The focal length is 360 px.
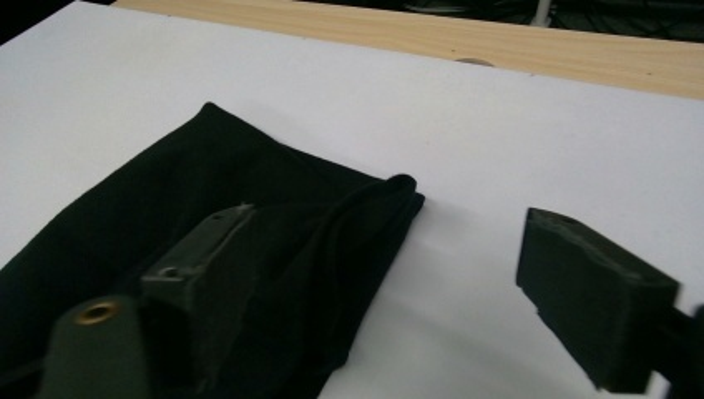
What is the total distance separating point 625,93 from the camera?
223 mm

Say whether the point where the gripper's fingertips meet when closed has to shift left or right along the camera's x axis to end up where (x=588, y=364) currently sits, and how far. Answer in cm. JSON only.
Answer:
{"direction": "right", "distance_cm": 4.0}

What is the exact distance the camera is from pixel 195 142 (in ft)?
0.715

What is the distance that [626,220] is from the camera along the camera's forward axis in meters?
0.174

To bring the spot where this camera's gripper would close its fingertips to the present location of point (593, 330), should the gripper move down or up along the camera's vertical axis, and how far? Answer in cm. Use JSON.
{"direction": "down", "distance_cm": 2.0}

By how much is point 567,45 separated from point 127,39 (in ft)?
1.468

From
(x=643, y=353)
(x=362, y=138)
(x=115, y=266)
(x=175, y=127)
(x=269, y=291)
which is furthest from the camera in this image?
(x=175, y=127)

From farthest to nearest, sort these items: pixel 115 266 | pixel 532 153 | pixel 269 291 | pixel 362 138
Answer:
pixel 362 138, pixel 532 153, pixel 115 266, pixel 269 291

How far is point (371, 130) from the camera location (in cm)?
24.4

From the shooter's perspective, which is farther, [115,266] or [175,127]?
[175,127]

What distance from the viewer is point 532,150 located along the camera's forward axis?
209 mm

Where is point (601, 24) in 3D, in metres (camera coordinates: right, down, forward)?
(0.950, -0.665, 1.359)

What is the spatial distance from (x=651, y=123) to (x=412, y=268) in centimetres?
16.4

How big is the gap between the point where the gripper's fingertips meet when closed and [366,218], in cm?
4.8

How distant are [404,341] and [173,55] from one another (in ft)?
1.153

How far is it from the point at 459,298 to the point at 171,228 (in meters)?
0.151

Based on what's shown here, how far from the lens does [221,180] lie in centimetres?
20.0

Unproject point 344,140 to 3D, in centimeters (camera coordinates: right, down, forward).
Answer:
(-0.5, -3.9, 24.2)

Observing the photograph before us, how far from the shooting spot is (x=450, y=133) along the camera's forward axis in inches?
9.01

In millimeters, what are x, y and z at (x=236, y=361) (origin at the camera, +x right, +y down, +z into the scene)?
(-49, 69, 153)

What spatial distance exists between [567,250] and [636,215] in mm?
132

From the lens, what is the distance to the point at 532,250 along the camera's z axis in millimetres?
92

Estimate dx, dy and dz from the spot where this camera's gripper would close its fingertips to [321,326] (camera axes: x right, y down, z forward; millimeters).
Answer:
(-21, 44, 32)

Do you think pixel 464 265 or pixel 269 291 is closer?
pixel 269 291

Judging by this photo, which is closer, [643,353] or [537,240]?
[643,353]

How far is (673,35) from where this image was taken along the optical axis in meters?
1.250
